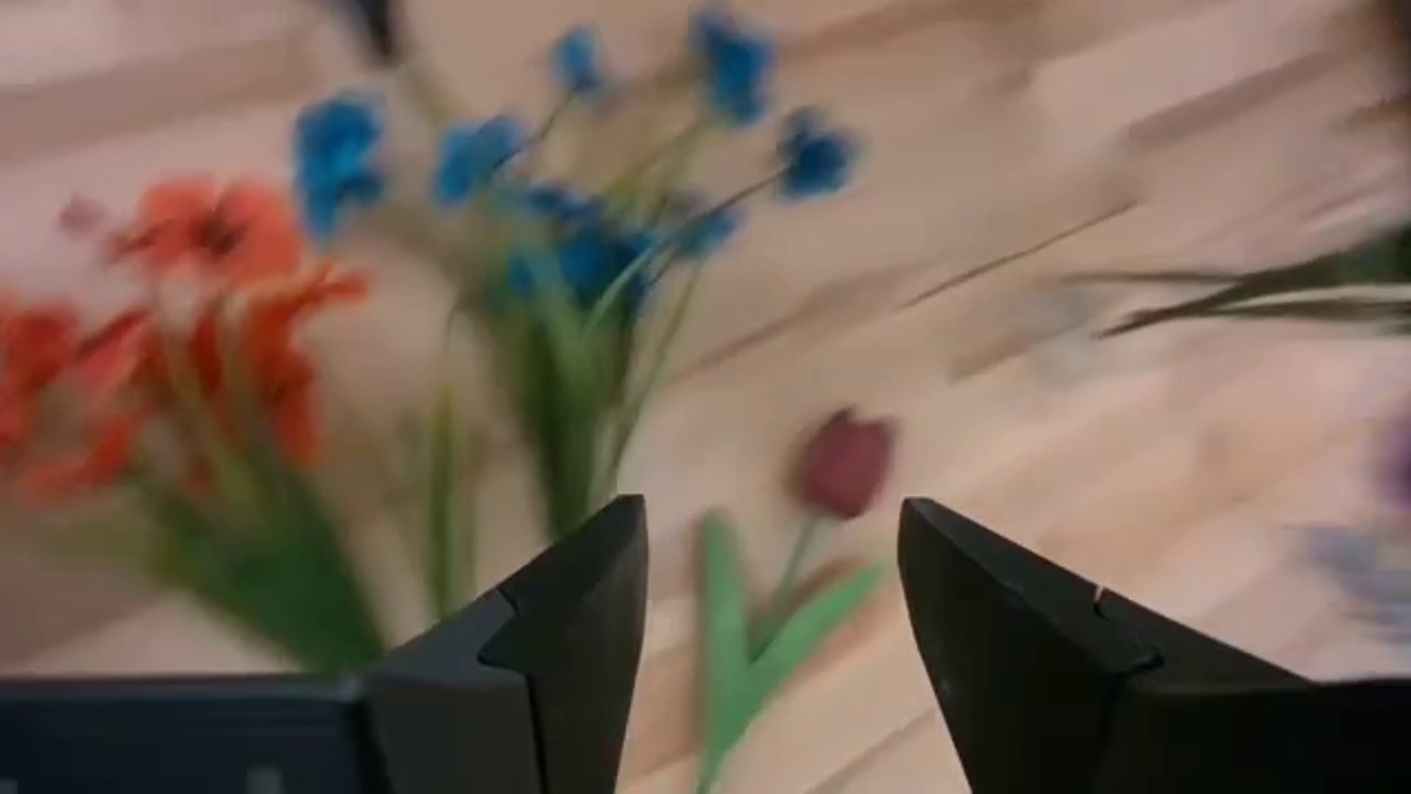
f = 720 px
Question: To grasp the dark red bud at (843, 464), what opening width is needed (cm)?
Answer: Around 4.5 cm

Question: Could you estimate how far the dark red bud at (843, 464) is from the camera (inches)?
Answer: Around 14.0 in

